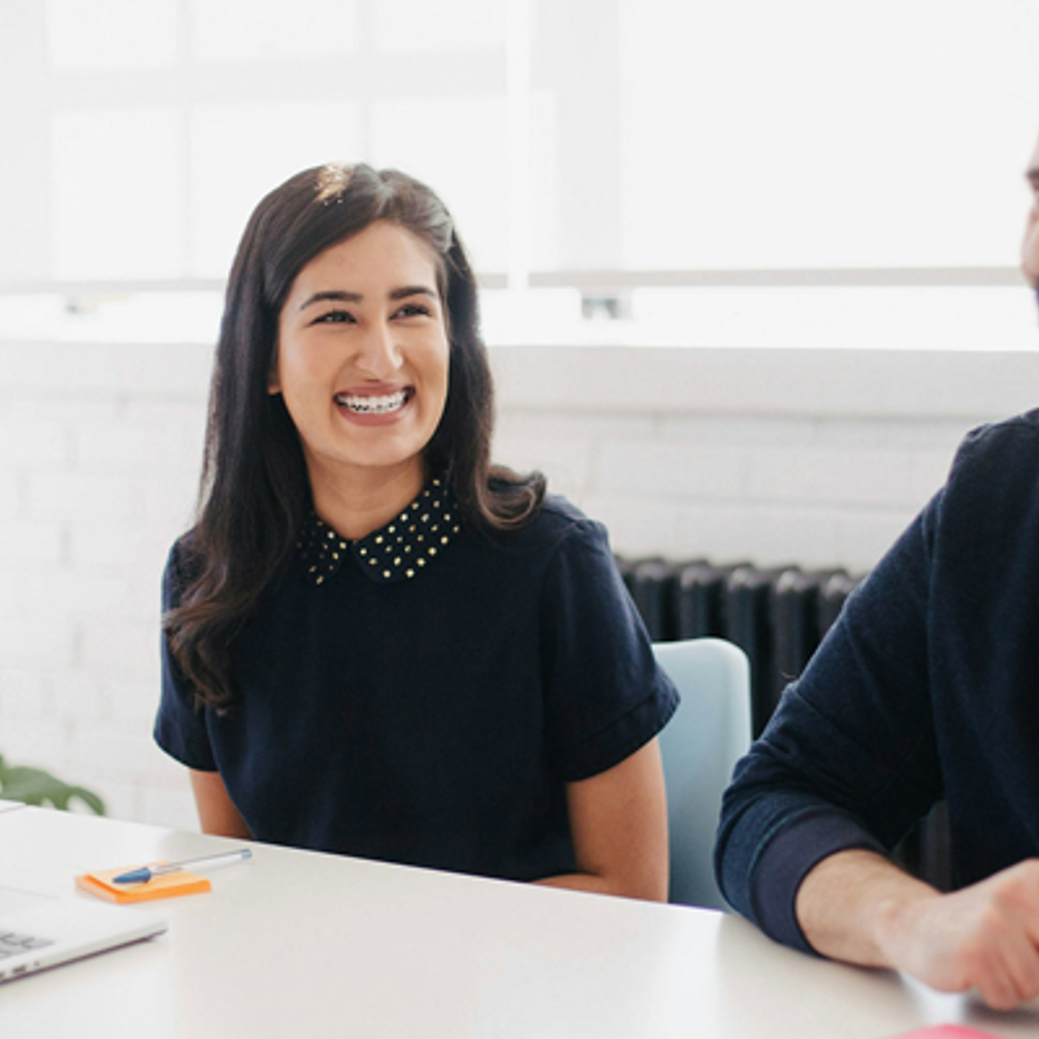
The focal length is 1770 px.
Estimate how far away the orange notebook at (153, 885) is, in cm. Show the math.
Edges: (77, 886), (211, 886)
Real span ~ 10.7 cm
Apparent span = 211 - 77 = 134 px
Depth = focal length * real span / apparent span = 1770 * 10.7 / 134 = 141.3 cm
